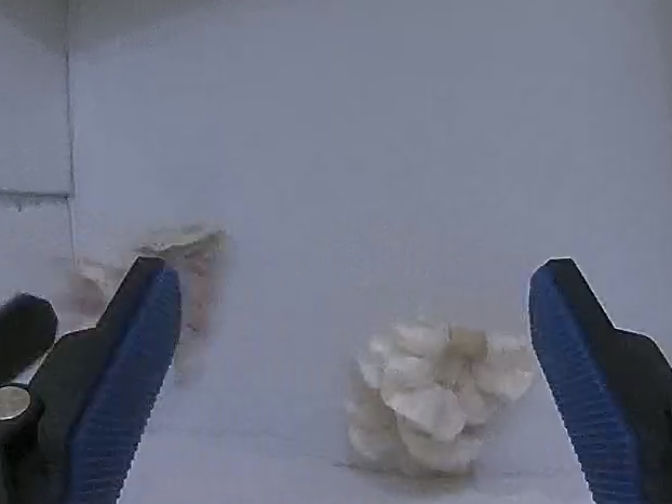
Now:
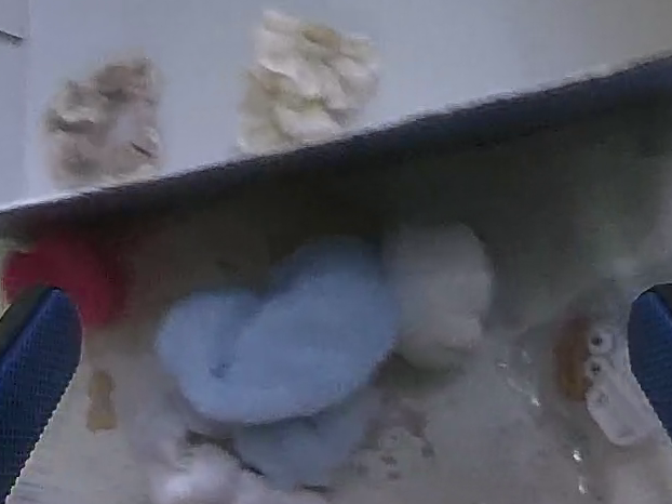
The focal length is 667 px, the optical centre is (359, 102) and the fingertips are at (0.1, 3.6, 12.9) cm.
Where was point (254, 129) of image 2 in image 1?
[369, 429]
